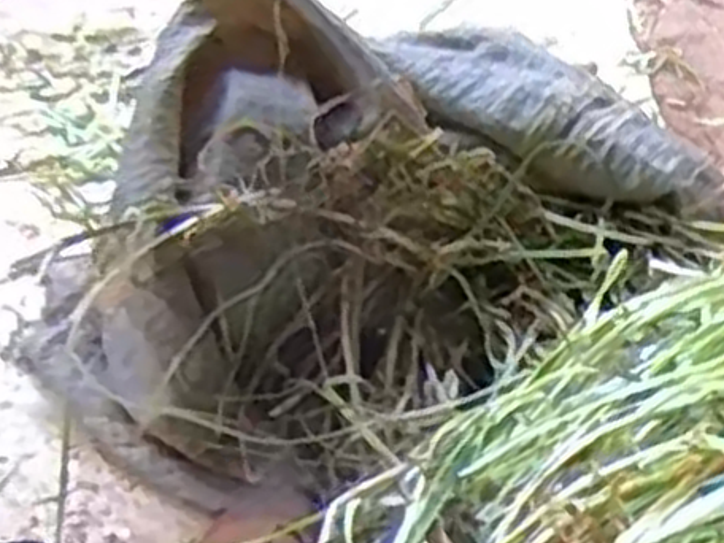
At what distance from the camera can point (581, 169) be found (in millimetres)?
1008

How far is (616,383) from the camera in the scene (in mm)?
729

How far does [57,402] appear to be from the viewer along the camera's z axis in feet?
3.343

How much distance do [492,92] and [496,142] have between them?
59mm

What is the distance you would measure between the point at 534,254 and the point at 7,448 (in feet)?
1.541

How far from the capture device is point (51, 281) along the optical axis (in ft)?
3.606

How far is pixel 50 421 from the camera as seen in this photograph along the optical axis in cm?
100.8

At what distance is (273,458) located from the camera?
910mm

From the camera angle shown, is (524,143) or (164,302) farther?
(524,143)

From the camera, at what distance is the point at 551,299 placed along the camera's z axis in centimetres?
98.2

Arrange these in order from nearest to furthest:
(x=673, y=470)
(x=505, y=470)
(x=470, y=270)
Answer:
(x=673, y=470) < (x=505, y=470) < (x=470, y=270)

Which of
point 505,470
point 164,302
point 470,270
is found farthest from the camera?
point 470,270

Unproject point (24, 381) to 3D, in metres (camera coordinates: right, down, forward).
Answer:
(-0.295, 0.098, 1.049)

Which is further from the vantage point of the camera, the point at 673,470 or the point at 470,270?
the point at 470,270

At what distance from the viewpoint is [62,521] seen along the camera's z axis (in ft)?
3.068

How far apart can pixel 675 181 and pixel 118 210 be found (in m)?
0.465

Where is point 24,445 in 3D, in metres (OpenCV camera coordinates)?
(-0.280, 0.146, 0.995)

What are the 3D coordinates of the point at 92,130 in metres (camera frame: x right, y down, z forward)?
(-0.299, -0.156, 1.347)

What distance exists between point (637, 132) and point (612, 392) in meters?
0.360

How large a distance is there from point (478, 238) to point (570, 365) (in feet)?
0.766

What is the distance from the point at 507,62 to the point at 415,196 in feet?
0.632

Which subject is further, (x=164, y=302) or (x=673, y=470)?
(x=164, y=302)

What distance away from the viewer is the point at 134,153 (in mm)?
926
